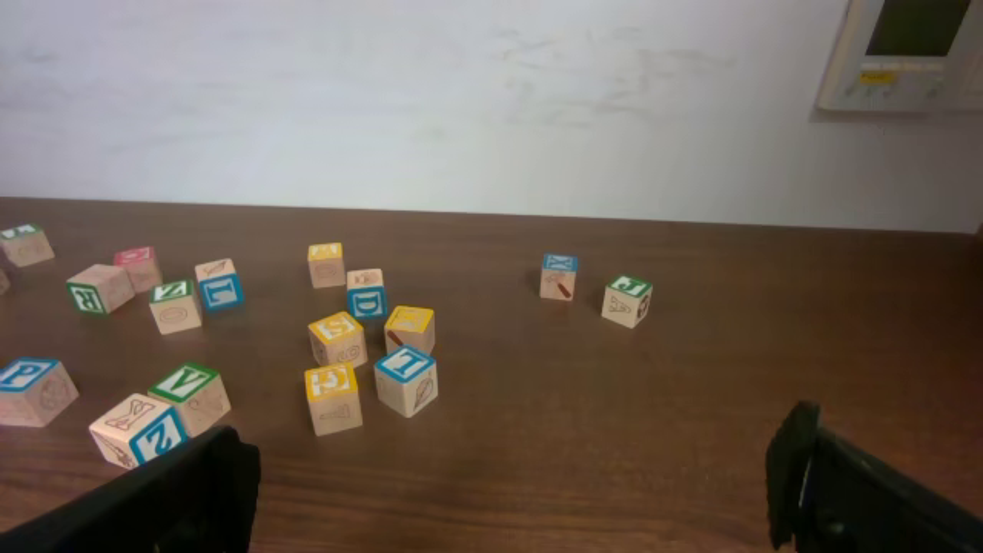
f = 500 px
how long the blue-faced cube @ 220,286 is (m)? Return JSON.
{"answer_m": 0.042}

